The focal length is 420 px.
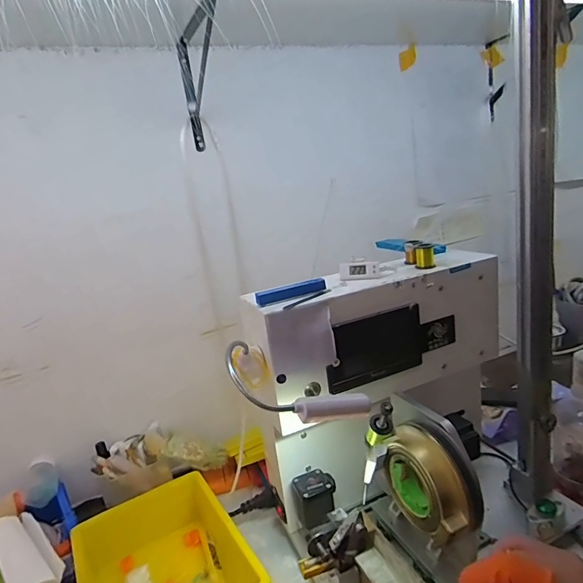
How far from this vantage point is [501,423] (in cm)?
70.3

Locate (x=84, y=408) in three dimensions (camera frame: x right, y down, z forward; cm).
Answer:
(-35.3, 20.0, 71.3)

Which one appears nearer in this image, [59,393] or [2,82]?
[2,82]

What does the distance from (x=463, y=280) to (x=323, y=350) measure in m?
0.22

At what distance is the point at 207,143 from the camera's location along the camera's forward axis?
2.265 ft

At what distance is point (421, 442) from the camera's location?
1.437ft

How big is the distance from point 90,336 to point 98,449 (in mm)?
190

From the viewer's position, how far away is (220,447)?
0.71 metres

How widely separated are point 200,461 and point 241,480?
88mm

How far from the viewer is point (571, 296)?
99.6 centimetres

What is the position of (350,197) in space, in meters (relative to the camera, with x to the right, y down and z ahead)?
(0.118, -0.189, 0.836)

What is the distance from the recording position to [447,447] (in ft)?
1.38

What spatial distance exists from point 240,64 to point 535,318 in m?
0.61

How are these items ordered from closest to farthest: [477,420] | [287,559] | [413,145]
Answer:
1. [287,559]
2. [477,420]
3. [413,145]

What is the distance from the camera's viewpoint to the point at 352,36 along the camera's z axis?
30.10 inches

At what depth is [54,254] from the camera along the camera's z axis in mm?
696

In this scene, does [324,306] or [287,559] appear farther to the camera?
[287,559]

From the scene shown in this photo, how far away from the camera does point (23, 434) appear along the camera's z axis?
661 millimetres

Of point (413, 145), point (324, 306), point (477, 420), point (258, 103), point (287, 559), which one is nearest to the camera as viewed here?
point (324, 306)

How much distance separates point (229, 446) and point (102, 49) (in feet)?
2.11

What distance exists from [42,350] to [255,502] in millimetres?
422

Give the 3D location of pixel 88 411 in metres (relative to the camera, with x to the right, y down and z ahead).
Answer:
(-0.347, 0.204, 0.715)

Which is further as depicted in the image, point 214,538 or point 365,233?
point 365,233
